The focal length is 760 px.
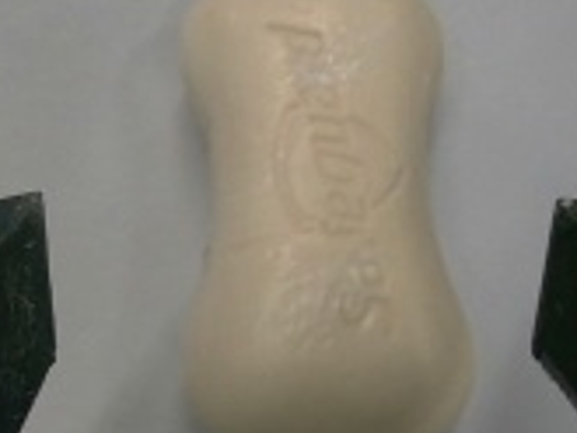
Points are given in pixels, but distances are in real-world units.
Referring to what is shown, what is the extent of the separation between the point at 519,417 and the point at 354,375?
4.8 cm

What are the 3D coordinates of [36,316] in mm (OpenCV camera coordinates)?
(-34, 14, 101)

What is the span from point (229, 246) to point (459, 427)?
0.200 feet

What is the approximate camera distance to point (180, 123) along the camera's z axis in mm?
166

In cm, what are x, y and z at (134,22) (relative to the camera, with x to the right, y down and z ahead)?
(-3.5, -4.3, 17.1)

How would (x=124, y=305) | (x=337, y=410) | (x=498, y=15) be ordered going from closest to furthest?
(x=337, y=410) < (x=124, y=305) < (x=498, y=15)

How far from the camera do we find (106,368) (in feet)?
0.49

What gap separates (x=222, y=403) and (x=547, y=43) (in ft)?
0.37

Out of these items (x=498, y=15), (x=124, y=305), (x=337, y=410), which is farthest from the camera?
(x=498, y=15)

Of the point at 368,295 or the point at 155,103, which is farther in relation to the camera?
the point at 155,103

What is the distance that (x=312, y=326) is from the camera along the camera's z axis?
0.409 ft

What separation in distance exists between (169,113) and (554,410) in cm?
10.2

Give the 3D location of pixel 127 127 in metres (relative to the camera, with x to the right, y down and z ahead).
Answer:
(-0.035, -0.019, 0.164)

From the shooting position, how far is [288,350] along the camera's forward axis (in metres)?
0.12

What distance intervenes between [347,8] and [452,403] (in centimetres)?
7.4

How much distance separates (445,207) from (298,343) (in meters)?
0.06

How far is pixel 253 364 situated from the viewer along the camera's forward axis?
0.12 meters

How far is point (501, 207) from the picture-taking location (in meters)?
0.17

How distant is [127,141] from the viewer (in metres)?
0.16

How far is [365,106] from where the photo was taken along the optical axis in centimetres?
13.8

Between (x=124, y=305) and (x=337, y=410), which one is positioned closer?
(x=337, y=410)

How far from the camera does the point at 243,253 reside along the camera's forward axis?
131mm

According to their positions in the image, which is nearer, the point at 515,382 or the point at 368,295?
the point at 368,295
